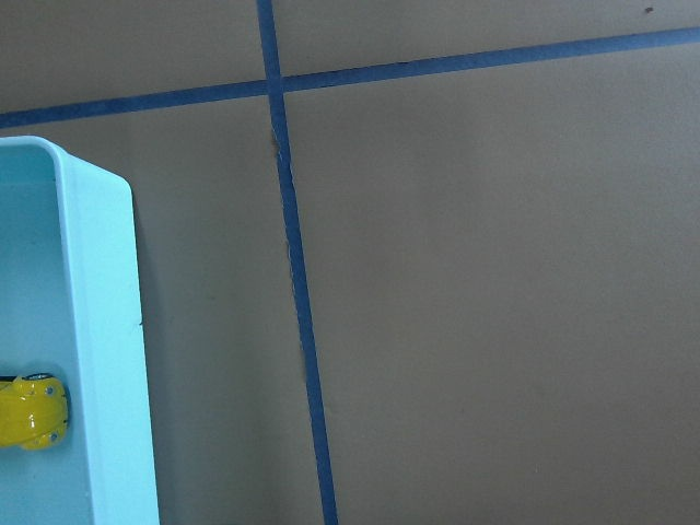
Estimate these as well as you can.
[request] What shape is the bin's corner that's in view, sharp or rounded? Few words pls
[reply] Rounded
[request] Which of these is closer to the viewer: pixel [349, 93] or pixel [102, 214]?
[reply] Pixel [102, 214]
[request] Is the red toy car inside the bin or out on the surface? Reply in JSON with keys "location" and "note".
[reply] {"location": "inside the bin", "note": "the toy car is yellow, not red"}
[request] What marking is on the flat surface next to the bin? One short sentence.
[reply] Blue lines that look like tape cross on it.
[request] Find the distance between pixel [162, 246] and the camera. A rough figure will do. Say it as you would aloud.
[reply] Thirty-five centimetres
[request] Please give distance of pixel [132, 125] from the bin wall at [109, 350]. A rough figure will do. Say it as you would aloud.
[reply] Fifteen centimetres
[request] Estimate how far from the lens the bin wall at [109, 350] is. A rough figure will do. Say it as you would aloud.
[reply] Thirty centimetres
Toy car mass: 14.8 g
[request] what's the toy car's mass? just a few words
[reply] 14.8 g
